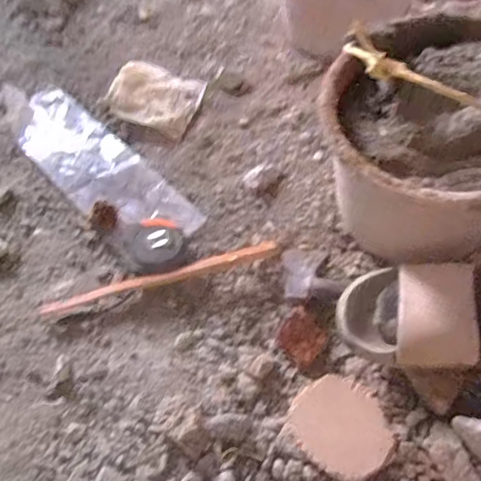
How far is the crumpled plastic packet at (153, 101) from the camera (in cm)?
75.0
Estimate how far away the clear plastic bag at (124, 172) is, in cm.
67.8
